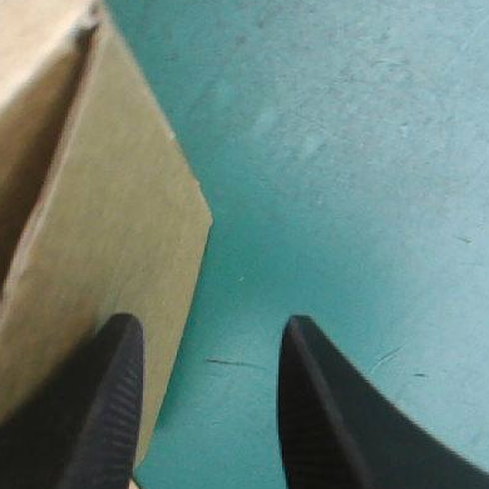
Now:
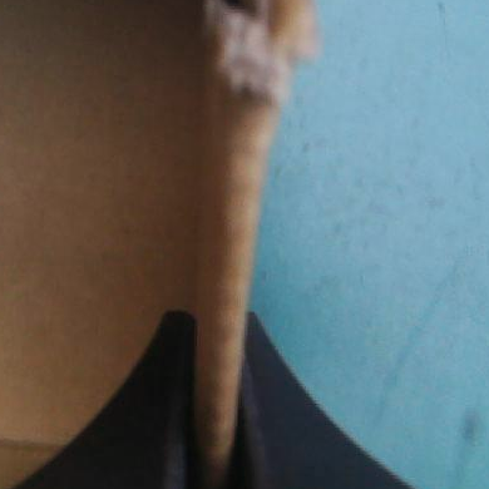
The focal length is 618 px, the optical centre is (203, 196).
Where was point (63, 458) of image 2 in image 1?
on the gripper
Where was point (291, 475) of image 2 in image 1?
on the gripper
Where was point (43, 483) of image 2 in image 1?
on the gripper
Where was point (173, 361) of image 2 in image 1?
on the gripper
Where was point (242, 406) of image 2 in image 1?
on the gripper
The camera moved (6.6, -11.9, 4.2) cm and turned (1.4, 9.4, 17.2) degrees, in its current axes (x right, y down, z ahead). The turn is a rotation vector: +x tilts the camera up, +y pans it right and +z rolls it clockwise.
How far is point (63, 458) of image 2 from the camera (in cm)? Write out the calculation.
Same point in image 1: it moves with the camera, so can't triangulate
Depth ~ 7.2 cm
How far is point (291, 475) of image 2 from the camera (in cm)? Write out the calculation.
Same point in image 1: it moves with the camera, so can't triangulate
Depth ~ 6.9 cm
